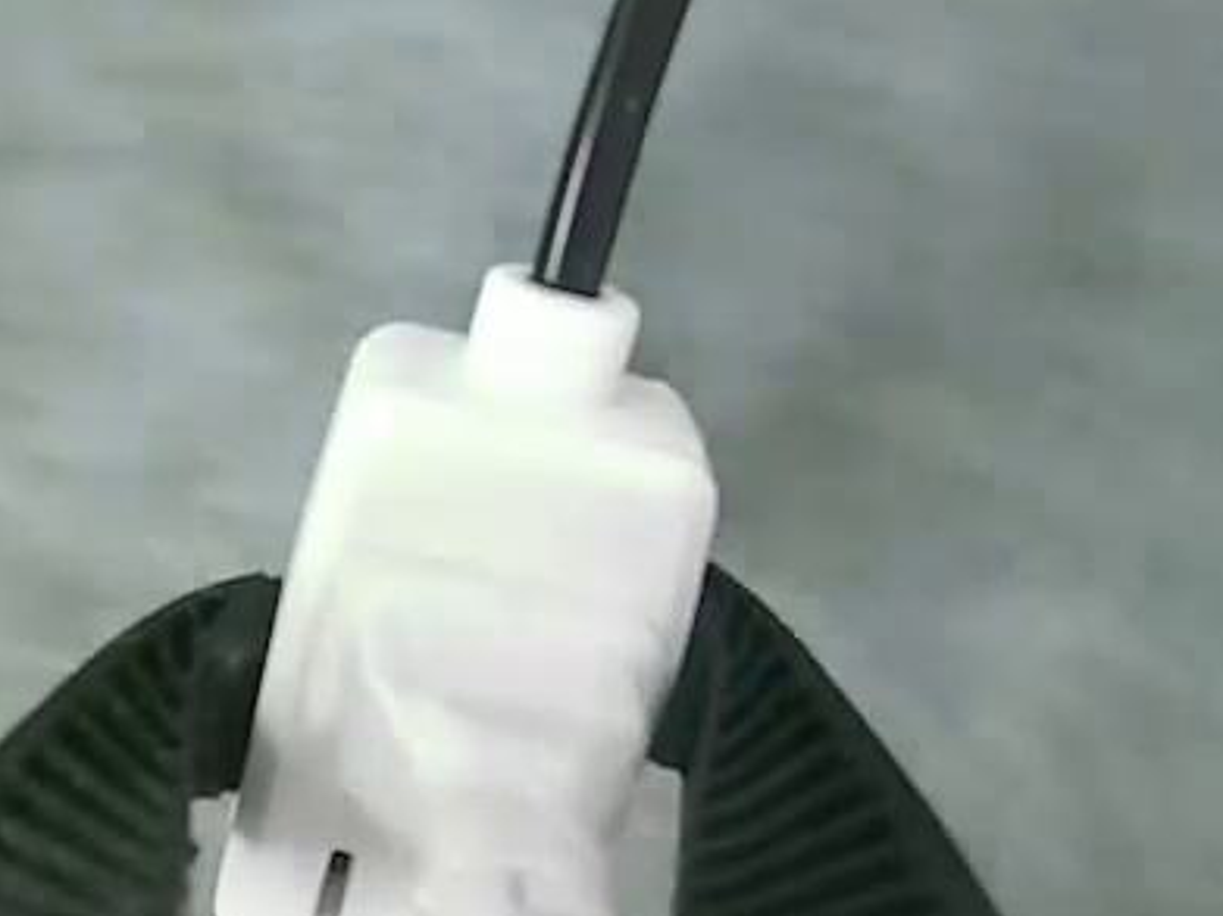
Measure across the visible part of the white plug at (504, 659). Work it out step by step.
True size ≈ 3.3 cm
Edges: (276, 623), (668, 686)
Size in the image = sqrt((668 - 276)^2 + (686 - 623)^2) = 397 px
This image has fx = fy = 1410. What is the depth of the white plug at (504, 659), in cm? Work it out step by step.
Depth = focal length * true size / size in the image = 1410 * 3.3 / 397 = 11.7 cm
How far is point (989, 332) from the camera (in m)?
0.157
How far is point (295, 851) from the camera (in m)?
0.118
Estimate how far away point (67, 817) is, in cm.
9.4
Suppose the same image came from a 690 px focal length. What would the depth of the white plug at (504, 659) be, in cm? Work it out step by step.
Depth = focal length * true size / size in the image = 690 * 3.3 / 397 = 5.7 cm
